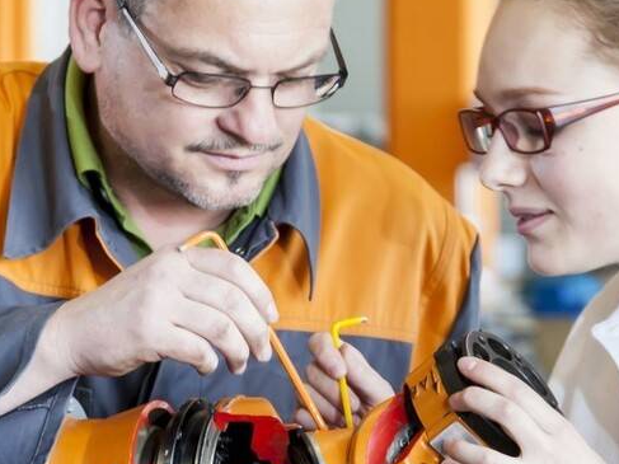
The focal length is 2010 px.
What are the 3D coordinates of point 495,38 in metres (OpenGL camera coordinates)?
(0.16, 0.16, -1.72)

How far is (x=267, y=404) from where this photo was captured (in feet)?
5.33

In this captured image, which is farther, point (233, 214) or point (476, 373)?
point (233, 214)

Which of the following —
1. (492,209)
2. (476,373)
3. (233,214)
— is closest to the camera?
(476,373)

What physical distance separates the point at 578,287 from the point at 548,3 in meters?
4.57

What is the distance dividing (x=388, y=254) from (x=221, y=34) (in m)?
0.30

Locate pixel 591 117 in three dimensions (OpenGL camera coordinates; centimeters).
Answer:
(23, 9, -166)

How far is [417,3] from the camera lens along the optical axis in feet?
21.0

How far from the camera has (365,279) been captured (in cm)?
188

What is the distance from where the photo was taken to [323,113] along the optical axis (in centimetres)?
1381

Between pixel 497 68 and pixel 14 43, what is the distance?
6558mm

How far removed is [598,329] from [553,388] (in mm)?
109

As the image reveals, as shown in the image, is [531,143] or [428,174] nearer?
[531,143]

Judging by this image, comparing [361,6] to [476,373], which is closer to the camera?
[476,373]

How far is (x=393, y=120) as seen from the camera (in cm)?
649

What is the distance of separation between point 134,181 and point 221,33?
215 millimetres

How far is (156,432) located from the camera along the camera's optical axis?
1.57m

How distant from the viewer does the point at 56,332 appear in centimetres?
155

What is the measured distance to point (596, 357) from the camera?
6.08 feet

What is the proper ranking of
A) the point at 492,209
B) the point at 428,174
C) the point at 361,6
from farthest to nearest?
1. the point at 361,6
2. the point at 492,209
3. the point at 428,174

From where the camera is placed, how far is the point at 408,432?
1533 millimetres

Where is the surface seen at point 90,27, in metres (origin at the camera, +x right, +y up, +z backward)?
(-0.20, 0.19, -1.83)

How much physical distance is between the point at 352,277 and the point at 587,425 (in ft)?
0.85
